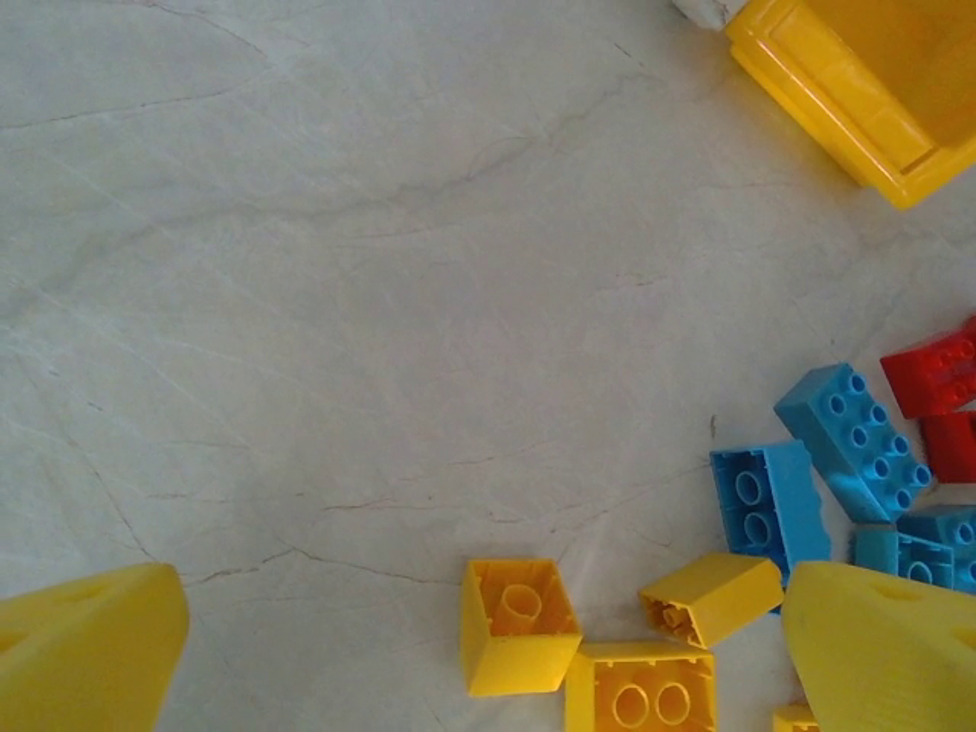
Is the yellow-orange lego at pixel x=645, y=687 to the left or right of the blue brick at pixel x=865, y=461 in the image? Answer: Left.
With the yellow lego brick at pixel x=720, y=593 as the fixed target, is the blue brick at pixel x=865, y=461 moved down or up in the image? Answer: Down.
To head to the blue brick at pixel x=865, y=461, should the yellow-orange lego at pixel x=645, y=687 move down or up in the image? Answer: Up.
